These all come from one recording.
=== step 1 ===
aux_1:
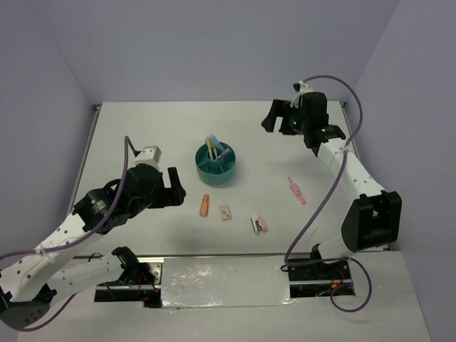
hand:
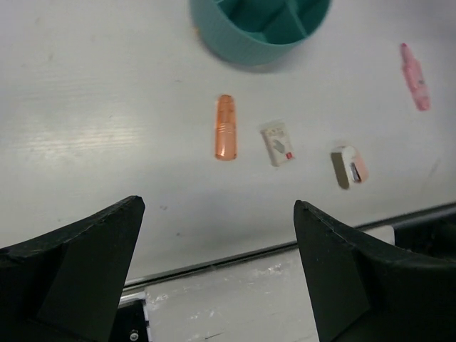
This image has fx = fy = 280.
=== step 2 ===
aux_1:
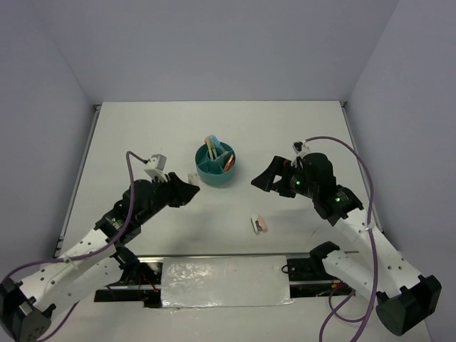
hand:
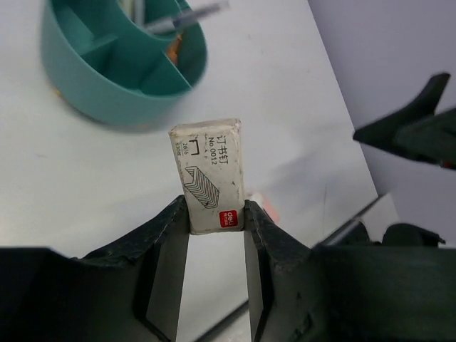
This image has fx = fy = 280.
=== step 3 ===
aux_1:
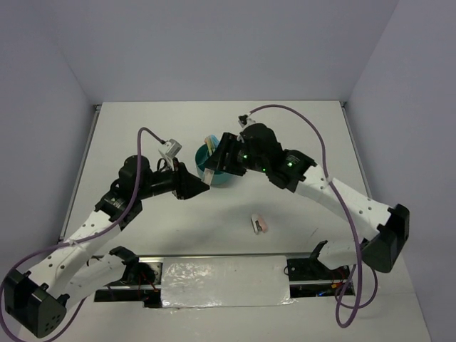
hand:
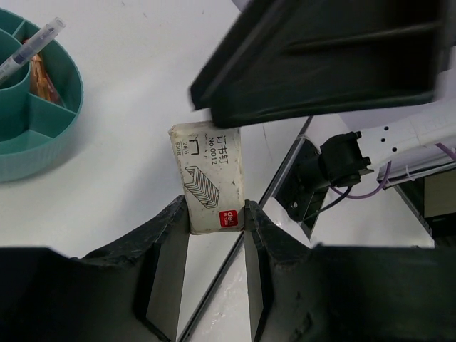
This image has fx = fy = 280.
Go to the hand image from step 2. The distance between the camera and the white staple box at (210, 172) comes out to 131 mm.
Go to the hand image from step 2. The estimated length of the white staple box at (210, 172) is 49 mm.
